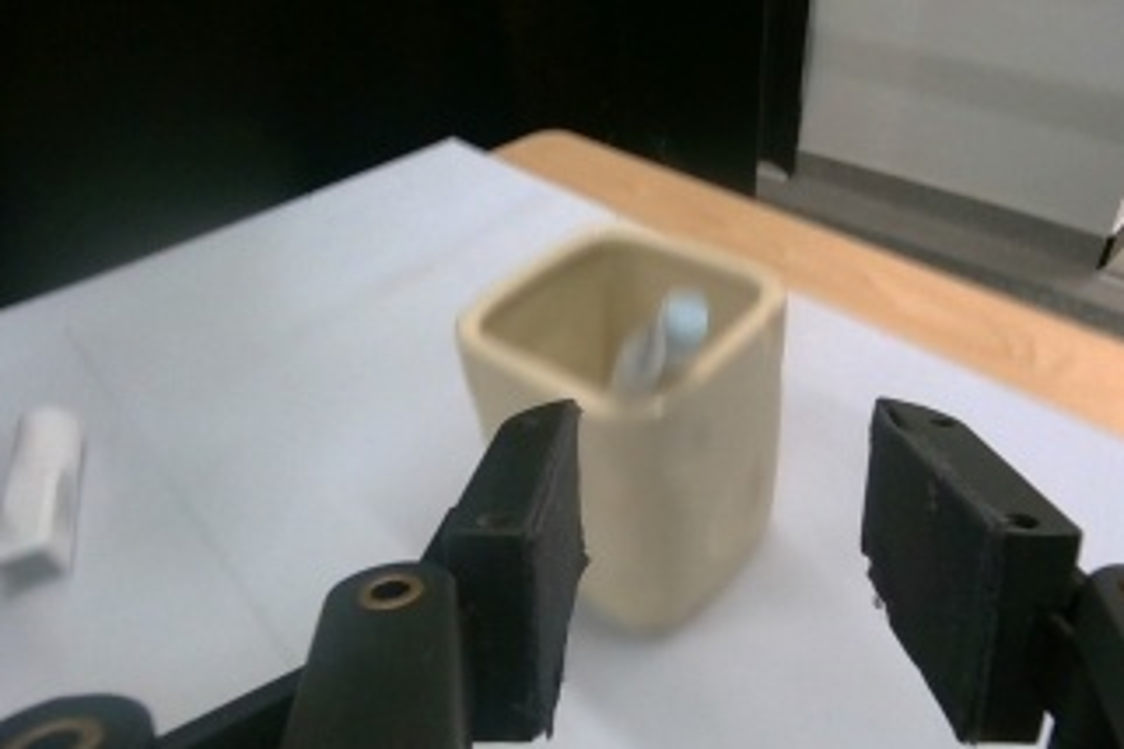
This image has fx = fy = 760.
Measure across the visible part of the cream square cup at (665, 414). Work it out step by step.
Actual span ~ 12.5 cm
Edges: (564, 245), (749, 555)
Span in pixels = sqrt((749 - 564)**2 + (555 - 245)**2) = 361 px
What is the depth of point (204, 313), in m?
0.44
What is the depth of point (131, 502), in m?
0.33
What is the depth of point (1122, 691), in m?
0.06
